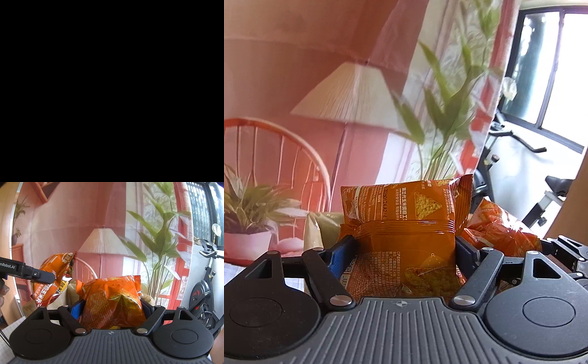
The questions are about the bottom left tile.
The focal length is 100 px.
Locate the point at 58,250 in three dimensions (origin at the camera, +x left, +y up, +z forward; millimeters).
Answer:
(282, 130, 495)

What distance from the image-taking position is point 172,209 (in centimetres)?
38.3

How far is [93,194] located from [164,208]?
0.353 metres

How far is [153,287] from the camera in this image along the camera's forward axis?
1.647 ft

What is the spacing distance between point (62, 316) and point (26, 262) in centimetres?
71.0

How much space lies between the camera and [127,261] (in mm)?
486

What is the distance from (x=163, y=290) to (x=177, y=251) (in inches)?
8.46

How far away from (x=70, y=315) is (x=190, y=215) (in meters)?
0.660

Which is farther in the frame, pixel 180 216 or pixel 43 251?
pixel 43 251

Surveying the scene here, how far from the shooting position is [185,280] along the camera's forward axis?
1.576ft

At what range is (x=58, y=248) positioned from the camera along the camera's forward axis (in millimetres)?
491

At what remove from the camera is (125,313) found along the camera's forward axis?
10.6cm

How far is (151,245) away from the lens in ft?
1.487

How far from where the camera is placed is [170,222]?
403mm

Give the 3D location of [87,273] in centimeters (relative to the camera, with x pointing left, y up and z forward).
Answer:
(12.1, 1.1, 51.9)

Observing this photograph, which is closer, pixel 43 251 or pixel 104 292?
pixel 104 292

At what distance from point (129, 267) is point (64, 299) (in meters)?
0.320

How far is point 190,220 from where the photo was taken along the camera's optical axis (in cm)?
38.3

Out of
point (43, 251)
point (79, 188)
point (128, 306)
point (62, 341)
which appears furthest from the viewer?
point (43, 251)

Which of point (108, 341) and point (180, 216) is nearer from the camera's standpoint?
point (108, 341)

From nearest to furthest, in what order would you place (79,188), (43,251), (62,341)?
1. (62,341)
2. (79,188)
3. (43,251)

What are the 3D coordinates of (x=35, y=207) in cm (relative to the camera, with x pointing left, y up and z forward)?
(48.4, 43.5, 42.2)

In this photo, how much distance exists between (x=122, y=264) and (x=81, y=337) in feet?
1.497
